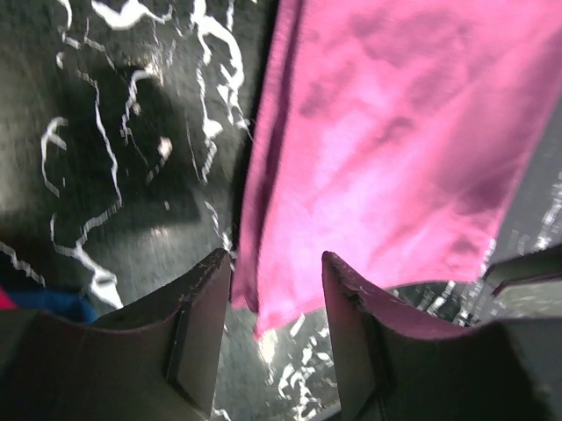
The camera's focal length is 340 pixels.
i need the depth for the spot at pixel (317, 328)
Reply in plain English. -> The spot at pixel (317, 328) has a depth from the camera of 25.1 cm.
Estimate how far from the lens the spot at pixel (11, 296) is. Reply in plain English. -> The spot at pixel (11, 296) appears at a camera distance of 12.8 cm.
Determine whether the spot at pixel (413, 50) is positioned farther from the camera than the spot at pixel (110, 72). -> yes
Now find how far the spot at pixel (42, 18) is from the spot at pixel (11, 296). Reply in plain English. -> In the real scene, the spot at pixel (11, 296) and the spot at pixel (42, 18) are separated by 9.9 cm, point to point.
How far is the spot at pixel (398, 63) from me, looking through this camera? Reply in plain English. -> The distance from the camera to the spot at pixel (398, 63) is 18.1 cm.
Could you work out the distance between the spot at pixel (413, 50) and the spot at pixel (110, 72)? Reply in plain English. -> The distance from the spot at pixel (413, 50) to the spot at pixel (110, 72) is 15.0 cm.
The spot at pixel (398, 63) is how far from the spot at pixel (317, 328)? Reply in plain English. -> The real-world distance between the spot at pixel (317, 328) and the spot at pixel (398, 63) is approximately 18.2 cm.
